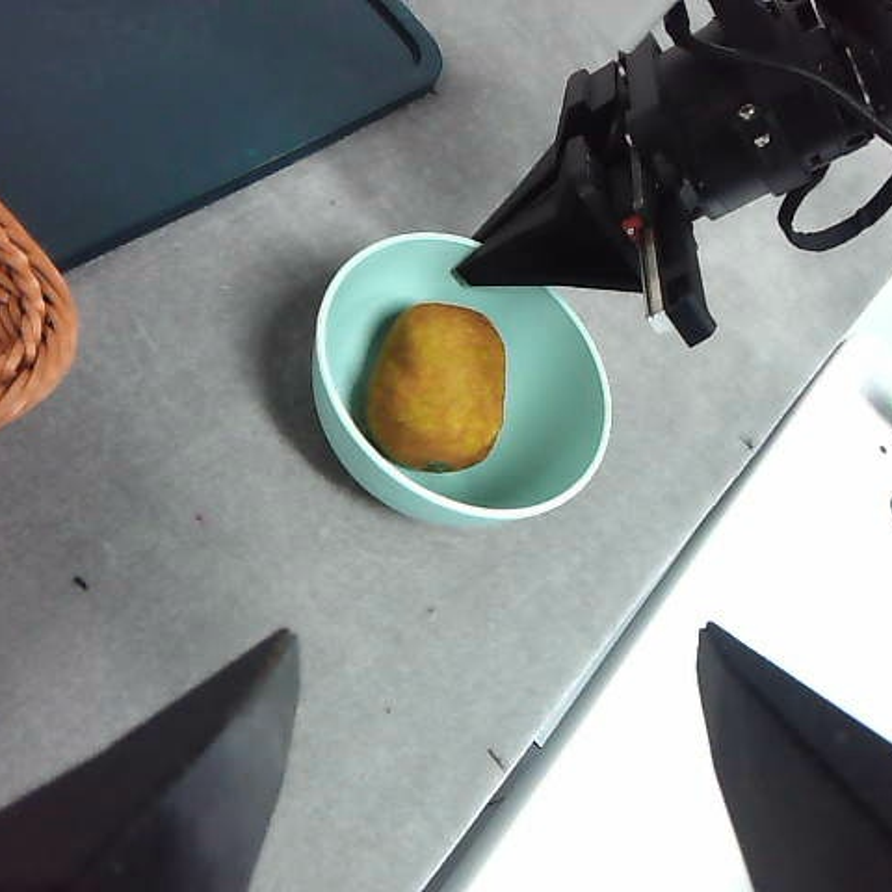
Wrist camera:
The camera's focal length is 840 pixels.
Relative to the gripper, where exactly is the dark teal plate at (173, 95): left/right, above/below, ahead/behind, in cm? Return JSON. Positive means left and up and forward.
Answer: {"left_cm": 14.1, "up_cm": 8.5, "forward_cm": 28.8}
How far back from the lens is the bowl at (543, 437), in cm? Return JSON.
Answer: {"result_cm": 34.9}
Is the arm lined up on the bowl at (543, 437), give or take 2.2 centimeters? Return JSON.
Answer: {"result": false}
